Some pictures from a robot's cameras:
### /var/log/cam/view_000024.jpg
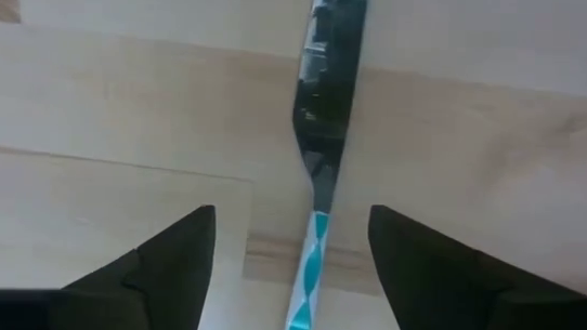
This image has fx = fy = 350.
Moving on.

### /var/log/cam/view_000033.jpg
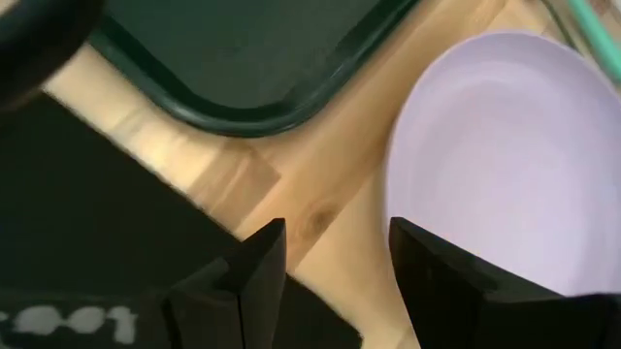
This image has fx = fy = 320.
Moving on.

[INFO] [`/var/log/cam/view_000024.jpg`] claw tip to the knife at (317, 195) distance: 0.021 m.
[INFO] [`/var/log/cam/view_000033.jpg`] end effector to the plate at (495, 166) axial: 0.139 m.
